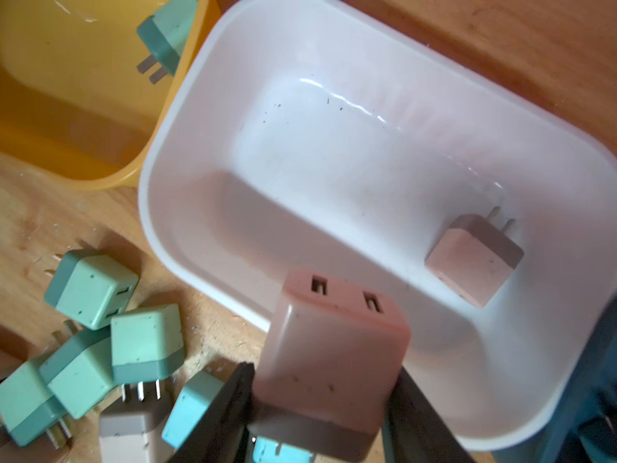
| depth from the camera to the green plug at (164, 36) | 17.3cm |
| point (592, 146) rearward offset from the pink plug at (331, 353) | 4.8cm |
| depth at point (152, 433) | 18.9cm |
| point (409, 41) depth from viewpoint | 13.2cm |
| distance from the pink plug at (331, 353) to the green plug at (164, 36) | 20.9cm |
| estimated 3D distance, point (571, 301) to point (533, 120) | 9.5cm |
